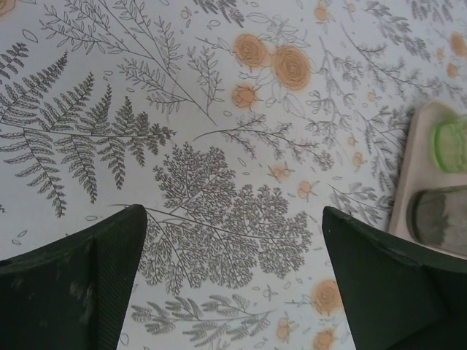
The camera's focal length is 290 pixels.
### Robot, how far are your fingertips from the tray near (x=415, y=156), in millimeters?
251

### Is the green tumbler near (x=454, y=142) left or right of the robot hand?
right

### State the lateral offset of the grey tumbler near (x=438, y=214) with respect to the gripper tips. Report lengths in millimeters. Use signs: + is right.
+191

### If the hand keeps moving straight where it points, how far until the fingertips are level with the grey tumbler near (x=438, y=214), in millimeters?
63

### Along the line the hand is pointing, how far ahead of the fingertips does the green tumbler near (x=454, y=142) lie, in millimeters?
141

